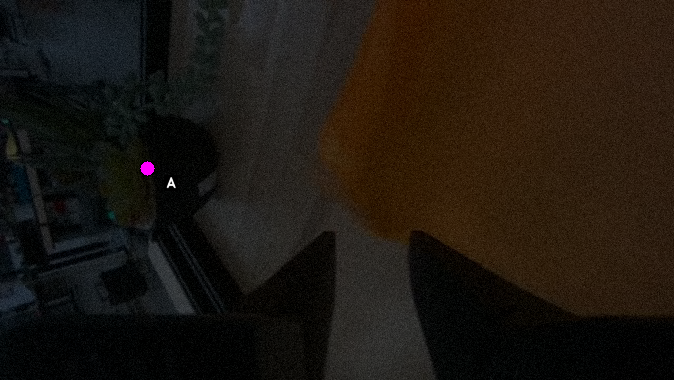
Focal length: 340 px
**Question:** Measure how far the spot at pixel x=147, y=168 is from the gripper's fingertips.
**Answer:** 7.8 inches

